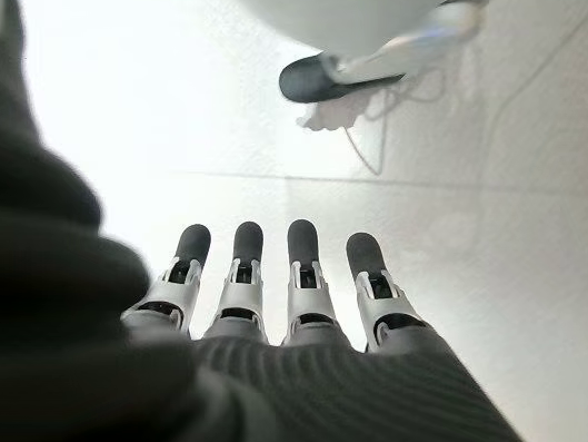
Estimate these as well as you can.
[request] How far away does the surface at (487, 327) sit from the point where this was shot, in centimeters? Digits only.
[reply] 51.4
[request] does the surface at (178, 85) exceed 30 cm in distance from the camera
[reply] yes
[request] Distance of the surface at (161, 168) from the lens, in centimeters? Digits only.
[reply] 53.0
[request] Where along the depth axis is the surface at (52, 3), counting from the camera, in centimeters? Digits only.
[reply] 48.5
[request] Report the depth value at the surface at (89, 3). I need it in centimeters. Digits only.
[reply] 48.3
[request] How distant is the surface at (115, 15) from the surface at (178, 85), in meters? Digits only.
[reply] 0.141
